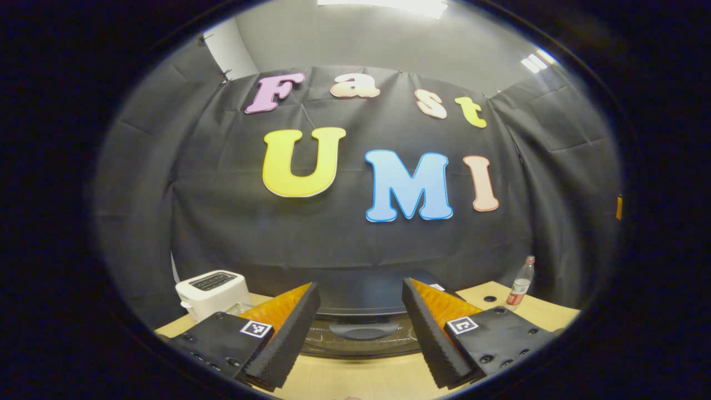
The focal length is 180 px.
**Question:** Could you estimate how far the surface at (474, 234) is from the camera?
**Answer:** 676 mm from the camera.

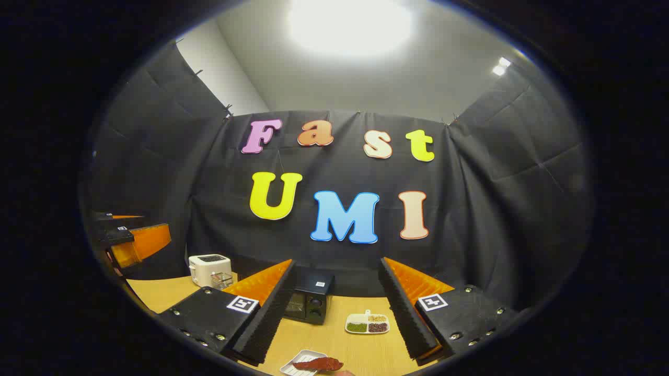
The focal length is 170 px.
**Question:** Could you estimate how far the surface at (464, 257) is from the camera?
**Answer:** 735 mm from the camera.

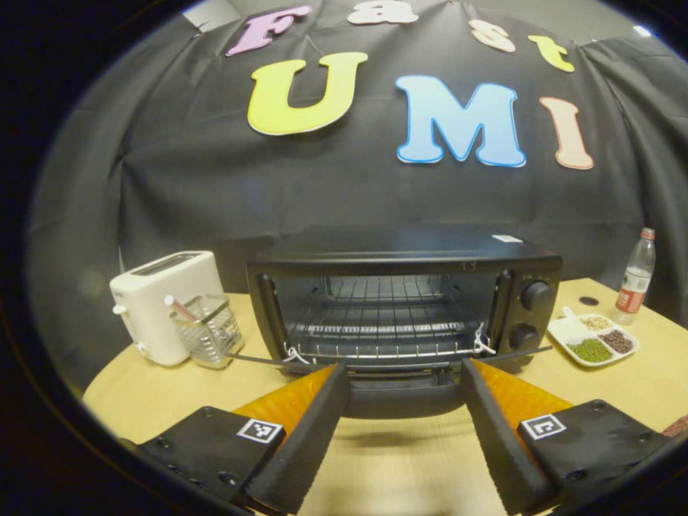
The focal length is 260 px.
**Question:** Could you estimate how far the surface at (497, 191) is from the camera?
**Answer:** 560 mm from the camera.

